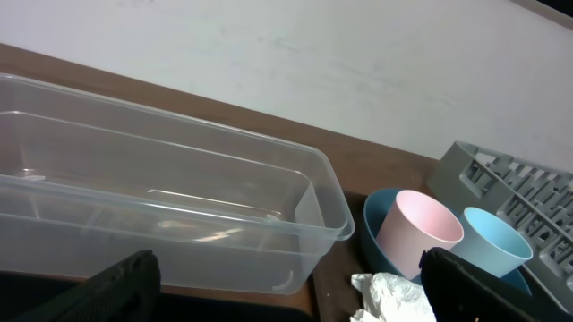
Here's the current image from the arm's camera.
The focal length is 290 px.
> To place the tub near (179,153) at the pink cup near (417,233), which direction across the image would it travel, left or right?
right
> In the image, to move the pink cup near (417,233) to the tub near (179,153), is the direction down or up?
up
> After the gripper moves 30 centimeters in its pointing direction, are the fingertips beyond the point level with the tub near (179,153)? Reply YES or NO.
YES
